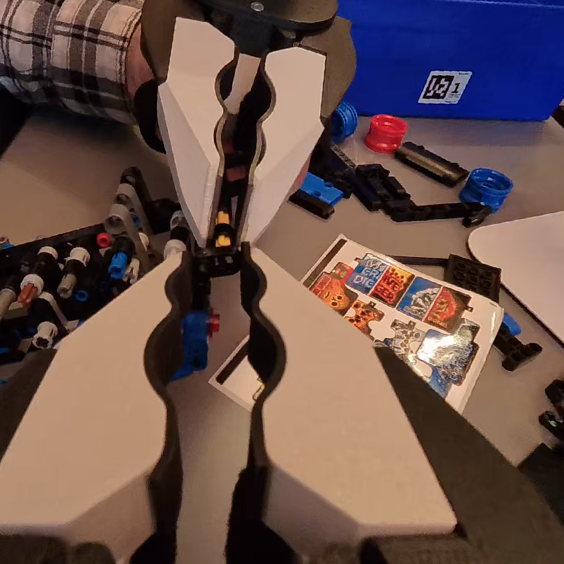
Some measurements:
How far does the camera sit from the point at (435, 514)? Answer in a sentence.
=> The point at (435, 514) sits about 3 in away.
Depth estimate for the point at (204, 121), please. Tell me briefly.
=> Estimated at 7 in.
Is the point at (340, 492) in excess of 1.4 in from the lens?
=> yes
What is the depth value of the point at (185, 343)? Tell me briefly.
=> 6 in or so.
